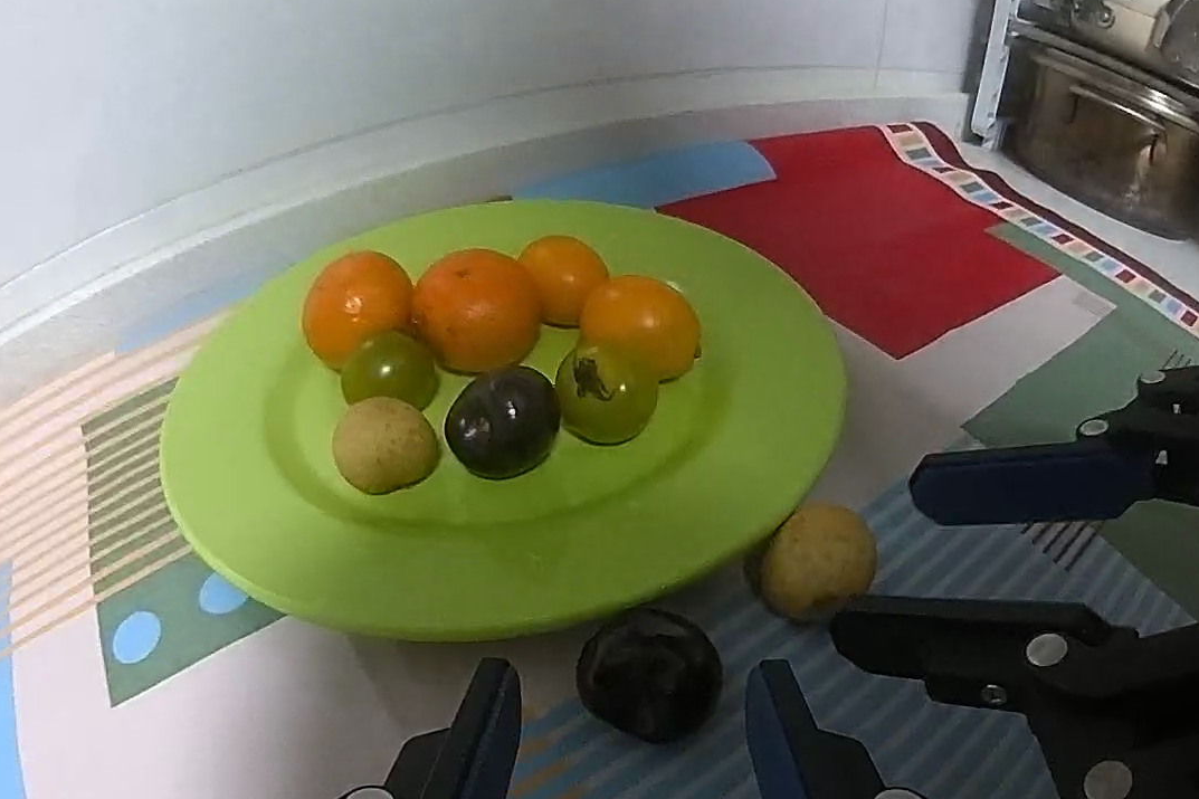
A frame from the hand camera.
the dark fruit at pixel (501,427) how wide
0.031 m
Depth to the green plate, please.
0.156 m
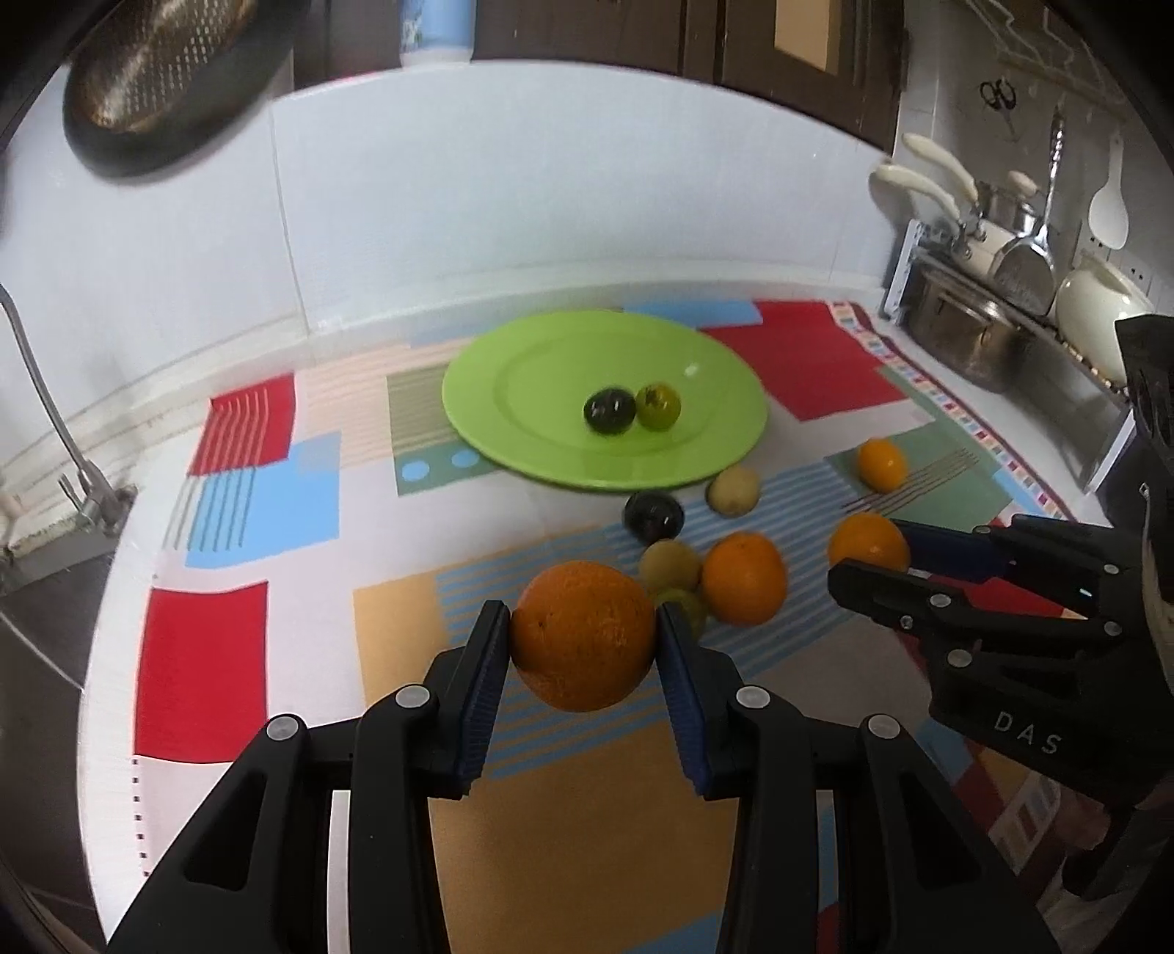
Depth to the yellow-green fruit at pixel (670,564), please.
0.185 m
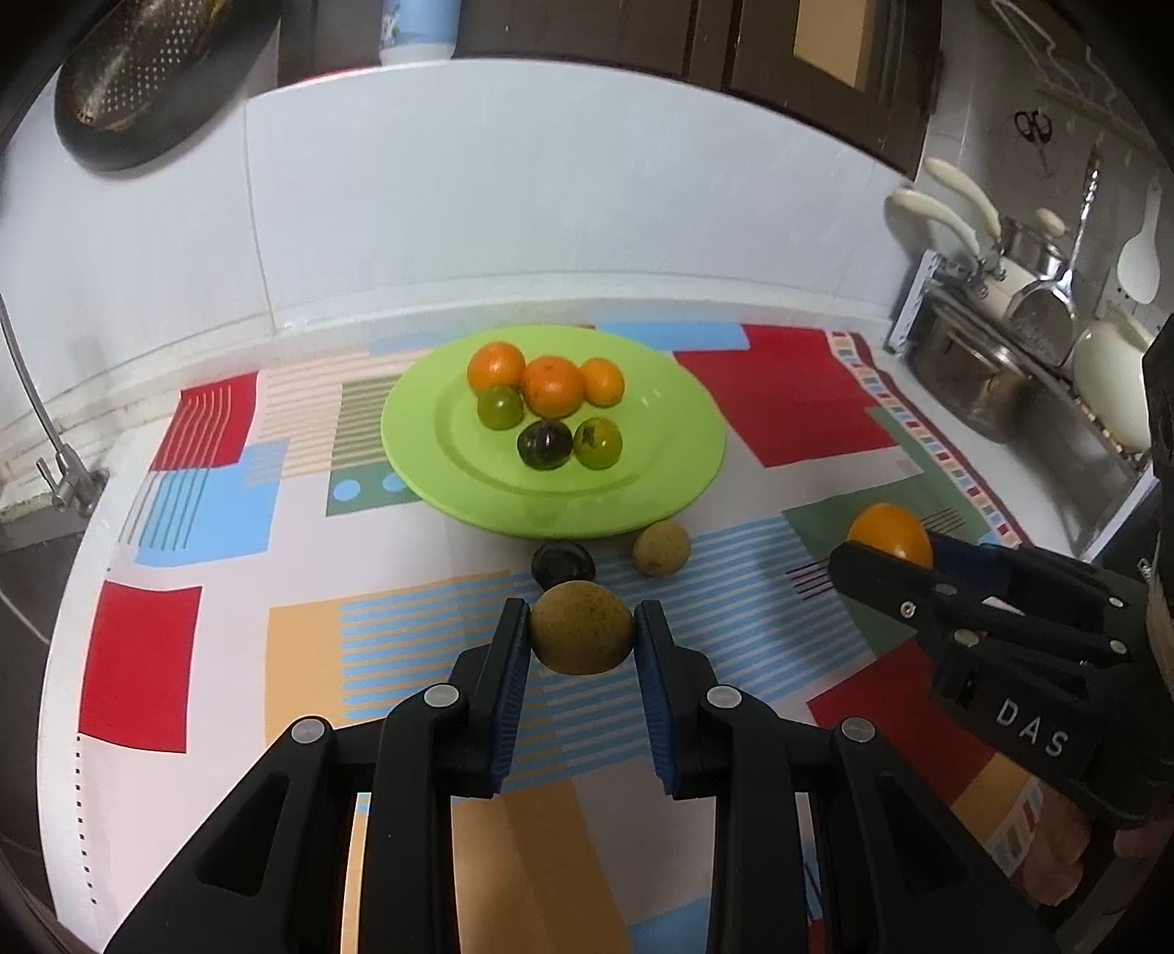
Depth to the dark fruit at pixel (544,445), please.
0.243 m
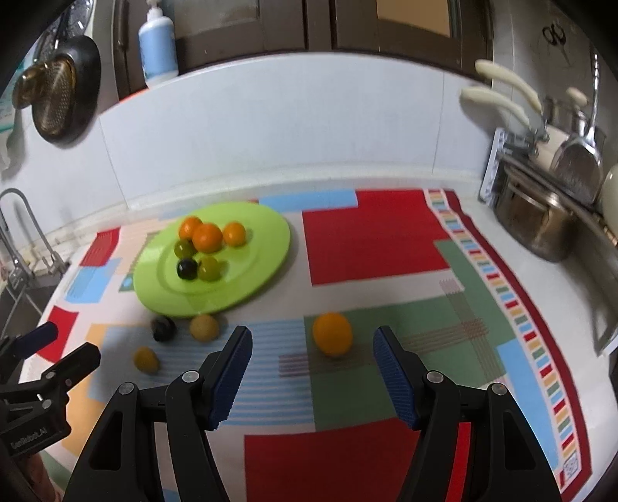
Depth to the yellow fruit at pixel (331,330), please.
0.184 m
